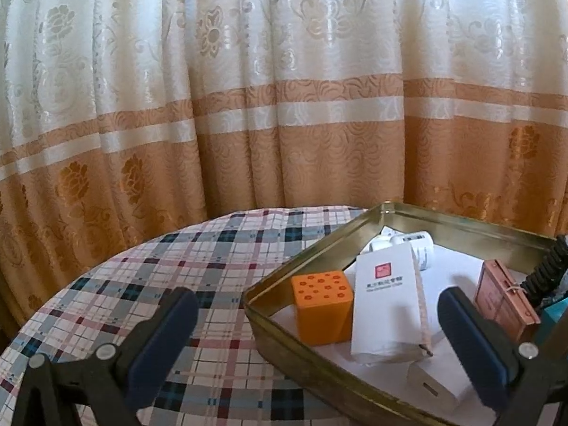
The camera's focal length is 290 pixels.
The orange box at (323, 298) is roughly 3.7 centimeters across.
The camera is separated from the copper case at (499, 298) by 16.4 centimeters.
